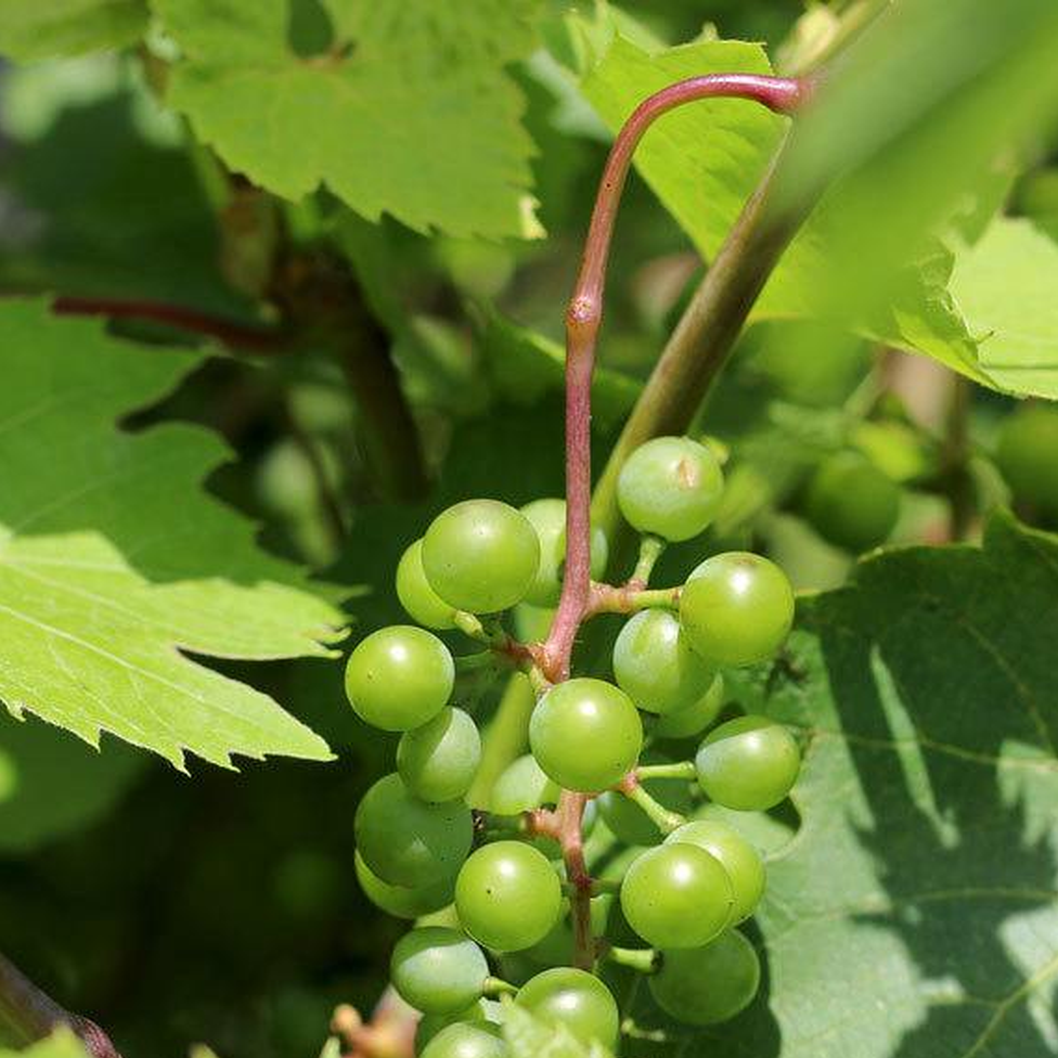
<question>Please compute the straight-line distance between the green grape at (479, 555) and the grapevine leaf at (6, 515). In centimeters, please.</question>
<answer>10.8 cm.</answer>
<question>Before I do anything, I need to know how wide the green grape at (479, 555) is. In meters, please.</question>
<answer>0.014 m.</answer>
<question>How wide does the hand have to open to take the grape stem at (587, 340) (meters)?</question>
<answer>0.004 m.</answer>
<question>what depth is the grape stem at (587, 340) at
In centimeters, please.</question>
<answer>33.8 cm.</answer>
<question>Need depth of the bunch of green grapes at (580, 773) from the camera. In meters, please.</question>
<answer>0.329 m.</answer>
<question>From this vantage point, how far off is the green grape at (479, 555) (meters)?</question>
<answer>0.336 m.</answer>
